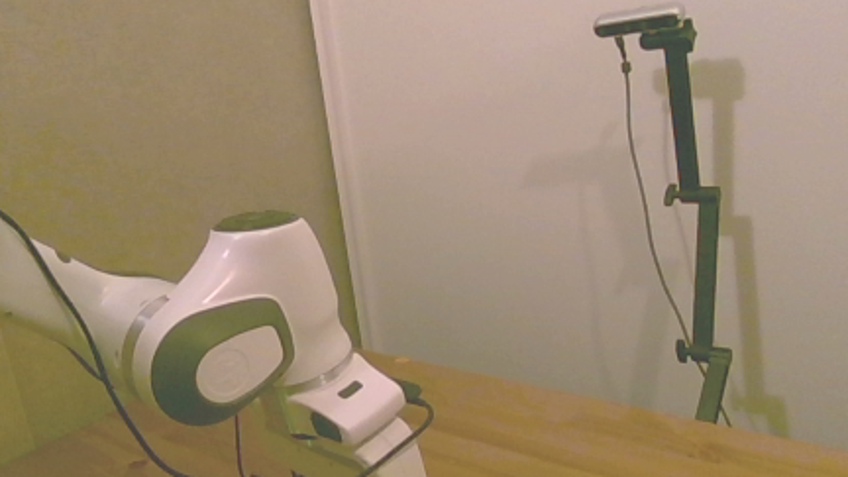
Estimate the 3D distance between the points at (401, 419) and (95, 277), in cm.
26.7
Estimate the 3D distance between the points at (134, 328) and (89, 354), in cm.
7.3
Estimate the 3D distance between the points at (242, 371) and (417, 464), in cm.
16.5
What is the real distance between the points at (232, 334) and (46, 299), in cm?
15.1
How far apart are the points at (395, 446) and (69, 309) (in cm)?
27.2
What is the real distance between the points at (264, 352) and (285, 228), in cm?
9.5
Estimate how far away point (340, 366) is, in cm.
61.9
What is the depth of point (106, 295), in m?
0.60
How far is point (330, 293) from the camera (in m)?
0.61
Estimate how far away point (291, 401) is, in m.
0.61
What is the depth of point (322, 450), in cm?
65.7
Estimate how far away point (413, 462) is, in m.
0.61
